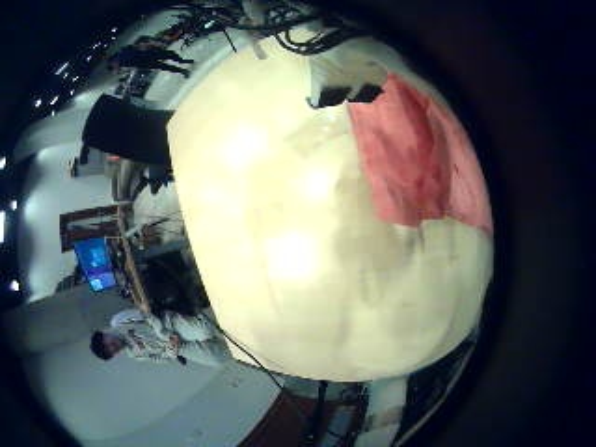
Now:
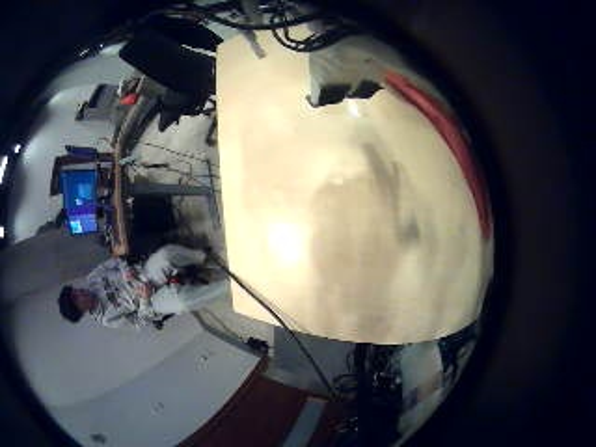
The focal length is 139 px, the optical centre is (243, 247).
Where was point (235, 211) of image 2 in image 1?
[216, 298]
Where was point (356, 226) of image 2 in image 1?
[287, 316]
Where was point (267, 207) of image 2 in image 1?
[232, 300]
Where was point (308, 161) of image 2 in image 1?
[247, 273]
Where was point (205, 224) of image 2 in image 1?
hidden
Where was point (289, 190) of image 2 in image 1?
[241, 292]
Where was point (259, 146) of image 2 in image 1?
[217, 258]
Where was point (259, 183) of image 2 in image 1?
[224, 284]
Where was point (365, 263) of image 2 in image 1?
[300, 336]
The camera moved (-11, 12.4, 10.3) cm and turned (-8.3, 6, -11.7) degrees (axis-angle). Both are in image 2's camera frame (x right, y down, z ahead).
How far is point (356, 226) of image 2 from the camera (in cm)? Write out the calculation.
Match in image 1: (287, 316)
Lens distortion: too large to triangulate
Depth ≈ 14.1 cm
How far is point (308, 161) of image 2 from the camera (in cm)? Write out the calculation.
Match in image 1: (247, 273)
Lens distortion: too large to triangulate
Depth ≈ 15.4 cm
